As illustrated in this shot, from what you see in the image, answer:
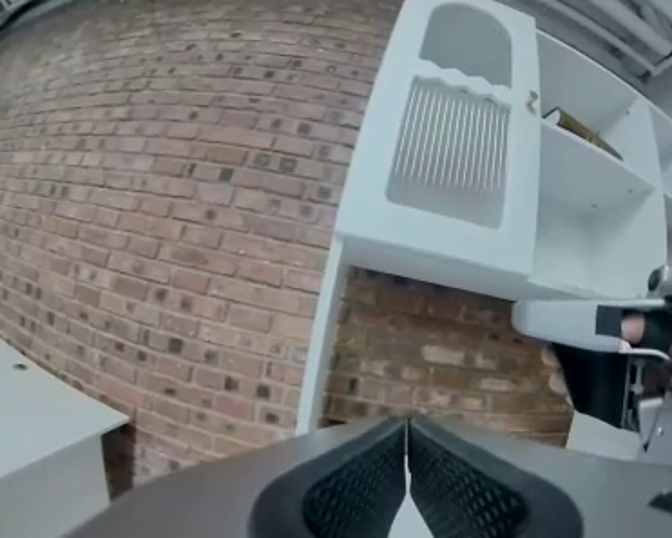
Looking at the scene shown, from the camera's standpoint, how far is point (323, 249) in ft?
2.295

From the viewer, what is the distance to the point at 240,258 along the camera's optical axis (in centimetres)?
71.1

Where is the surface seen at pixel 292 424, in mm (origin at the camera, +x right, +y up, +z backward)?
(-124, -392, -649)

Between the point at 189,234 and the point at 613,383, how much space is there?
0.866 m

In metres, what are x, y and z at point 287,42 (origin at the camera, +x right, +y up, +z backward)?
(-0.198, 0.756, -0.802)

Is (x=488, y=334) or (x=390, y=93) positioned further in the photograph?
(x=488, y=334)

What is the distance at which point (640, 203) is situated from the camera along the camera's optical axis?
16.26 inches

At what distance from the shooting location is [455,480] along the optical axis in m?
0.067

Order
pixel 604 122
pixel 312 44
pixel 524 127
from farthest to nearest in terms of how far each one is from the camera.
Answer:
1. pixel 312 44
2. pixel 604 122
3. pixel 524 127

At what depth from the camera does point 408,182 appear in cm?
39.1

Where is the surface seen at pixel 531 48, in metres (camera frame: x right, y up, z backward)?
(0.393, 0.502, -0.411)

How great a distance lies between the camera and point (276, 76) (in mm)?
781

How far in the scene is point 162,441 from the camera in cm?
66.6

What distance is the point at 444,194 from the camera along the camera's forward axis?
1.258ft

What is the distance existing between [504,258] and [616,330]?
0.258 m

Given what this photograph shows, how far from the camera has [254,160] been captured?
0.744m

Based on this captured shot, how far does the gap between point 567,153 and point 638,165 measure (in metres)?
0.292

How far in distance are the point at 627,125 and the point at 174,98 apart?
1381 mm

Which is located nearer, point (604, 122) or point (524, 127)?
point (524, 127)

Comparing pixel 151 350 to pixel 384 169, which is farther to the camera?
pixel 151 350

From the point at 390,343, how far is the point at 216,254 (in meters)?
0.502

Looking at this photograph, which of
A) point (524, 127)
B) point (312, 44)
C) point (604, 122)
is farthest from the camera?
point (312, 44)

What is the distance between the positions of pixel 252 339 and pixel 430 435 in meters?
0.658
